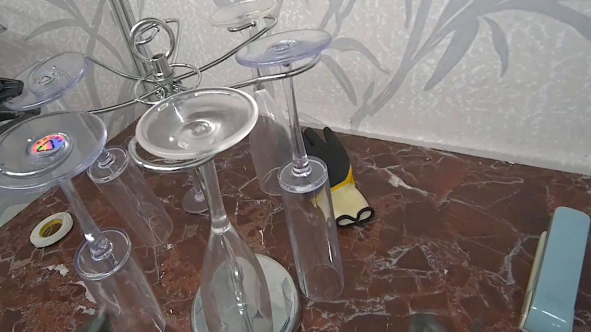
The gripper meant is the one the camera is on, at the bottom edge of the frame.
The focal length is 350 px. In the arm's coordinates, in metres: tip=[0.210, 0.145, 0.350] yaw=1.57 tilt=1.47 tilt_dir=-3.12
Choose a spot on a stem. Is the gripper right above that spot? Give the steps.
Stem: at (301, 165)
Going straight down, the gripper lands: below the image
Error right in the image ≈ 0.024 m
Error up in the image ≈ 0.190 m
Image right, in the arm's axes = (cos(yaw), sin(yaw)) = (cos(1.57), sin(1.57)) = (0.001, 1.000)
Image up, in the arm's axes = (-sin(yaw), cos(yaw)) = (-1.000, 0.001)
Move = error right × image right + error up × image up = 0.024 × (0.001, 1.000) + 0.190 × (-1.000, 0.001) = (-0.190, 0.024) m
Target = tip + move = (0.210, 0.145) + (-0.190, 0.024) = (0.020, 0.169) m
Distance to move = √((-0.190)² + 0.024²) = 0.192 m
Lined up (within 0.02 m)? 0.192 ≥ 0.02, so no
